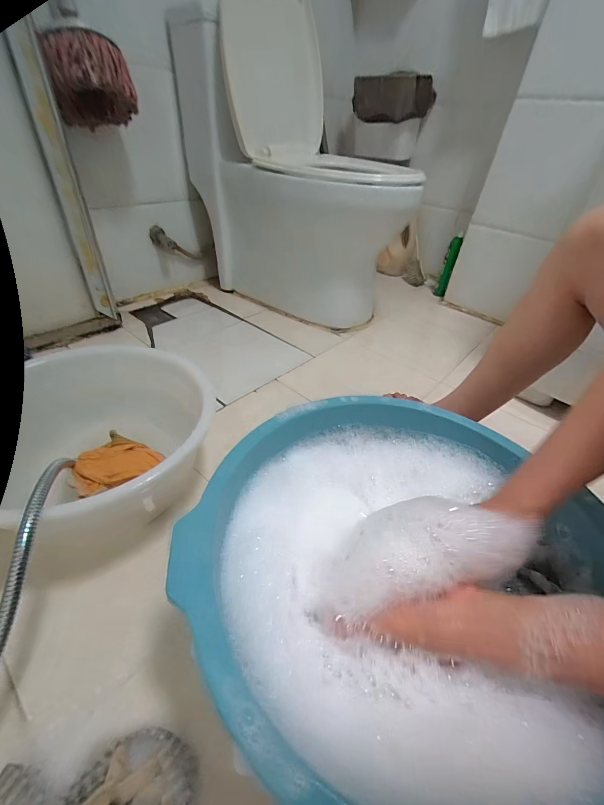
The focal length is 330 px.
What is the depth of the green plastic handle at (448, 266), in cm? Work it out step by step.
Edges: (459, 235), (437, 297)
Real span ≈ 24.3 cm
Span in pixels = sqrt((459 - 437)^2 + (297 - 235)^2) = 66 px
Depth = focal length * real span / span in pixels = 330 * 24.3 / 66 = 121.5 cm
